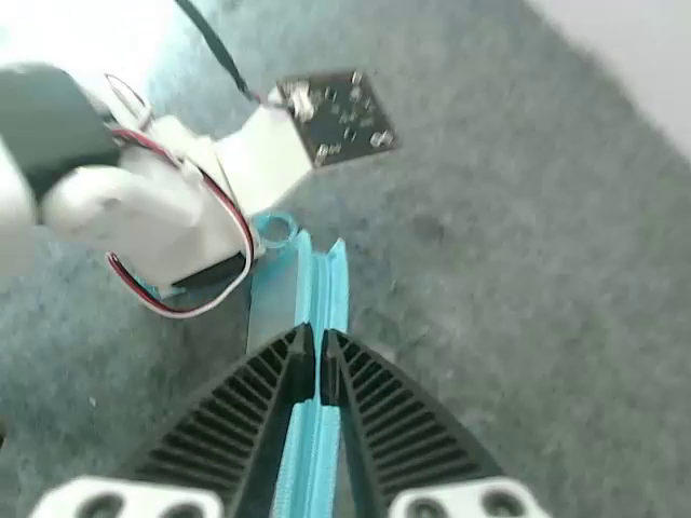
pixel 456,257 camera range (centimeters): 33.9
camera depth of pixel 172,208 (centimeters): 15.9
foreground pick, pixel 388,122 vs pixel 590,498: pixel 388,122
